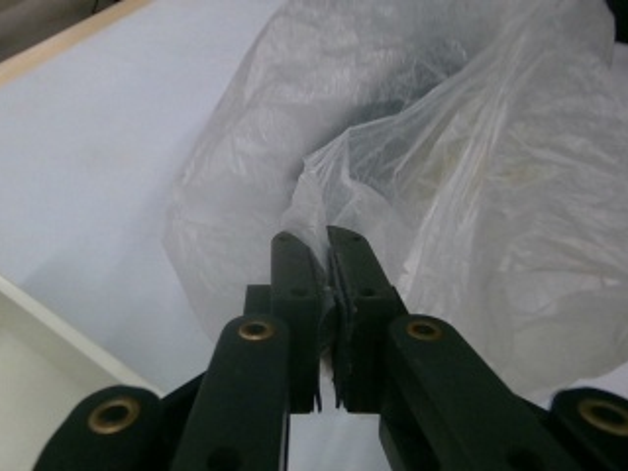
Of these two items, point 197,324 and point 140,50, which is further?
point 140,50

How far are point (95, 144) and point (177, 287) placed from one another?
146mm

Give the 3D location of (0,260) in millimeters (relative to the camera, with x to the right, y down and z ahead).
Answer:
(-189, 15, 239)

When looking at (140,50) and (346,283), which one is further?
(140,50)

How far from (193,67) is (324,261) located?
13.02 inches

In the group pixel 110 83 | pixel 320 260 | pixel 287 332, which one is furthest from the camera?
pixel 110 83

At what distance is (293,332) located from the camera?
8.0 centimetres

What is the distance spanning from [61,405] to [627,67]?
530 millimetres

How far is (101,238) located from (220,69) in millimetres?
200

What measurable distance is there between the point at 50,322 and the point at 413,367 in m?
0.12

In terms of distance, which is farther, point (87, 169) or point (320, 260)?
point (87, 169)

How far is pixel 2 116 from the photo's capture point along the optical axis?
0.32 meters

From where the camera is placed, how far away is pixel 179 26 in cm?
41.8

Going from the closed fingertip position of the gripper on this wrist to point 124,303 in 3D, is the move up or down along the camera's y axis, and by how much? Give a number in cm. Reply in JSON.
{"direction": "down", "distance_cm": 3.1}

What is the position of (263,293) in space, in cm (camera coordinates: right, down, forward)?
(-1.1, 1.2, 8.9)

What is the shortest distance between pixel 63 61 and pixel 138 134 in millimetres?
136

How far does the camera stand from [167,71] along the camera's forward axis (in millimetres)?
370

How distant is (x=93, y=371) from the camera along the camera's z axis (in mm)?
145

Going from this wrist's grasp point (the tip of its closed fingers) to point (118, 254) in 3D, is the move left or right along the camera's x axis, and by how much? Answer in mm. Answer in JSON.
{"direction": "left", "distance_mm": 118}

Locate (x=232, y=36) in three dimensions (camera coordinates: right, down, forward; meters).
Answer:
(-0.081, -0.196, 0.413)

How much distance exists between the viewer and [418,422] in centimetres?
6.2

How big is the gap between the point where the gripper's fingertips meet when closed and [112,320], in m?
0.16

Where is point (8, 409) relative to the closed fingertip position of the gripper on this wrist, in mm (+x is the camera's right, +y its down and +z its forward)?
(-143, 75, 73)

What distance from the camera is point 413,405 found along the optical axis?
0.212ft

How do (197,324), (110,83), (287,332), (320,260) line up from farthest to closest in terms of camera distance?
1. (110,83)
2. (197,324)
3. (320,260)
4. (287,332)

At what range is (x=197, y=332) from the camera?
0.23 meters

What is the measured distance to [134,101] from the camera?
341 mm
